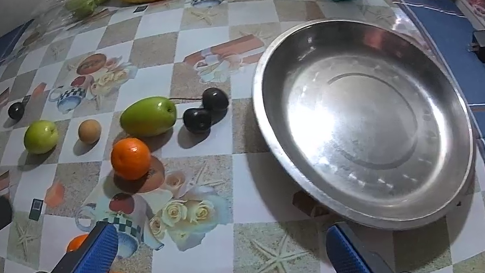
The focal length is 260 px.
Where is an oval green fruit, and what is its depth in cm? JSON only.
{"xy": [152, 115], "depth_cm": 22.2}
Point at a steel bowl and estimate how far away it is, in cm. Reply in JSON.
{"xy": [360, 115], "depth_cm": 22.4}
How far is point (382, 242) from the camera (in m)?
0.17
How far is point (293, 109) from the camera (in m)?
0.23
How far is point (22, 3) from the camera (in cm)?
45.4
